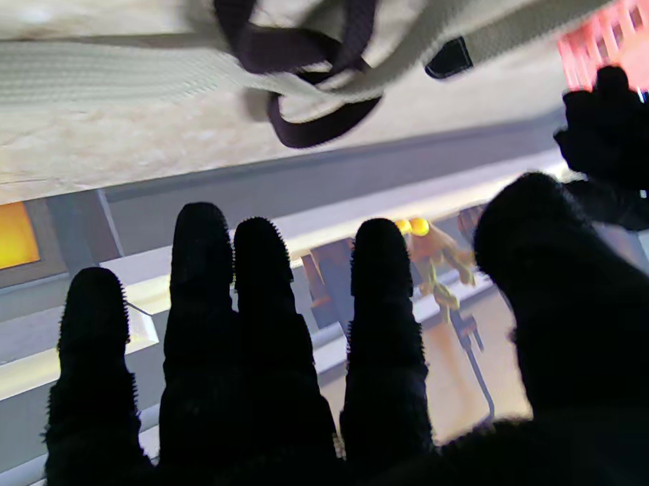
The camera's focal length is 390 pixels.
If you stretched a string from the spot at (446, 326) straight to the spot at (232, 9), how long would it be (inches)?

21.2 inches

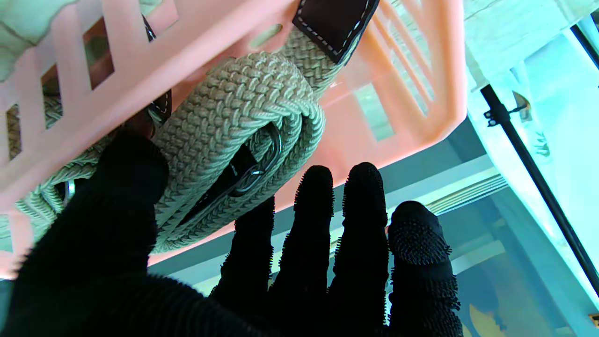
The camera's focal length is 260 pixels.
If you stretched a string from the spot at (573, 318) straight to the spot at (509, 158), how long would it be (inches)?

12.9 inches

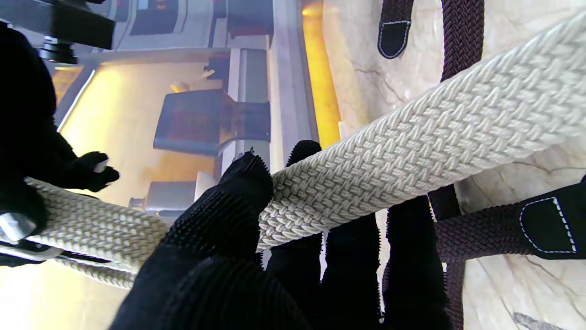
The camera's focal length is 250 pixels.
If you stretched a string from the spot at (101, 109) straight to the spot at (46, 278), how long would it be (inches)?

14.5 inches

